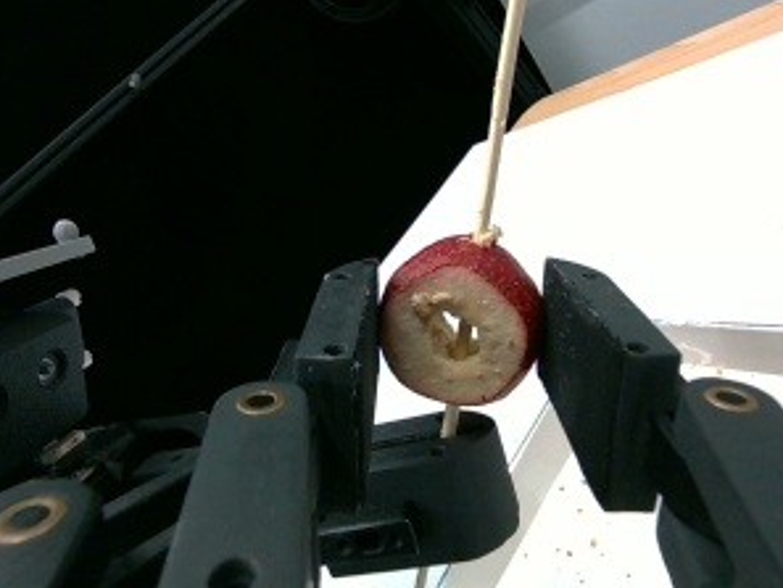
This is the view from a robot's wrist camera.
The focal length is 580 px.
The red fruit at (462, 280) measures 24 mm across.
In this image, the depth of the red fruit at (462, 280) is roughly 85 mm.
